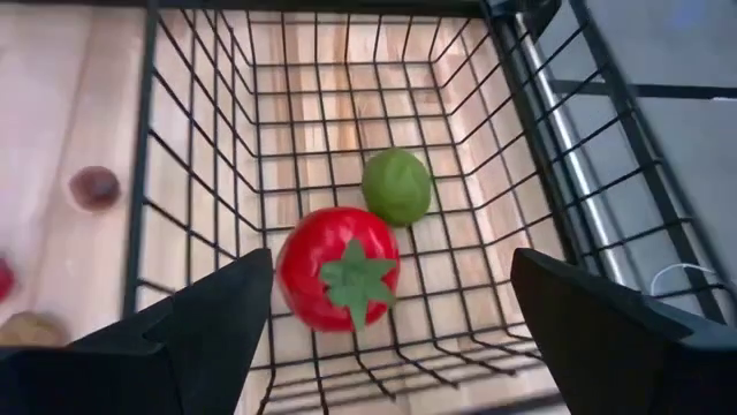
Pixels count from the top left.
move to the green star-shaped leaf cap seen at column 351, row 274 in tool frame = 0.018 m to the left, 0.042 m down, 0.067 m forward
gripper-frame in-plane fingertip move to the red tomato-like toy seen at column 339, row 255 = 0.025 m to the left, 0.034 m down
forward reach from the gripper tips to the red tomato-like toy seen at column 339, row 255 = 0.072 m
